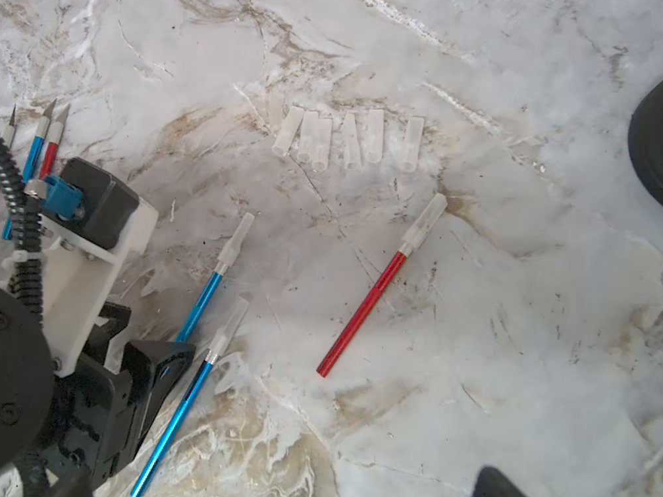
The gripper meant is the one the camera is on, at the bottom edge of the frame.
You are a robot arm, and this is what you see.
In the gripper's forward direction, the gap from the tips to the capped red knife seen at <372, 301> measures 188 mm.
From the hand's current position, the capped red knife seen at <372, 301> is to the right.
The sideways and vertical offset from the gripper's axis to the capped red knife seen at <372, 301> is 58 mm right and 78 mm down.
